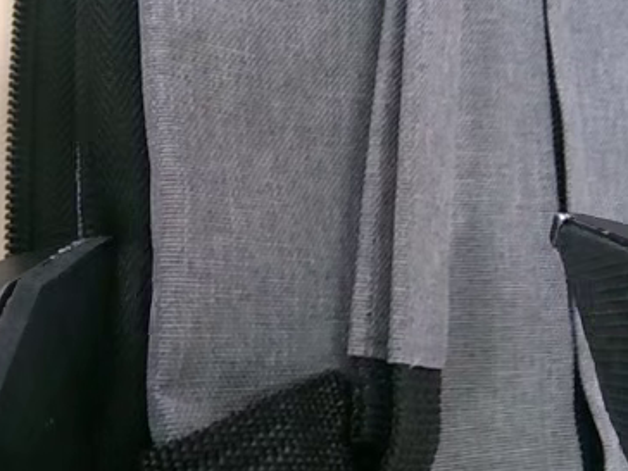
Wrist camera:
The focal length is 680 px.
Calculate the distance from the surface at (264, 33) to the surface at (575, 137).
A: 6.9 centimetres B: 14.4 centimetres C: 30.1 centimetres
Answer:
A
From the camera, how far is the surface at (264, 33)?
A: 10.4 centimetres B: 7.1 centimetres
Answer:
A
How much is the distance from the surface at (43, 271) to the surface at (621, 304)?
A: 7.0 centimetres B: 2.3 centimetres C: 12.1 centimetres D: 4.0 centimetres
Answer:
A
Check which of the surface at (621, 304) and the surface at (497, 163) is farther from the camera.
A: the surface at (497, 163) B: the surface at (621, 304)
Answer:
A
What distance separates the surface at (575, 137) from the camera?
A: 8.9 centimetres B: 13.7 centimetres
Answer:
B
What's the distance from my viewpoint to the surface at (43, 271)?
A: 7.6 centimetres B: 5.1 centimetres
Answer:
A
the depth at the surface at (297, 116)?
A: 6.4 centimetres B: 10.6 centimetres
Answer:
B
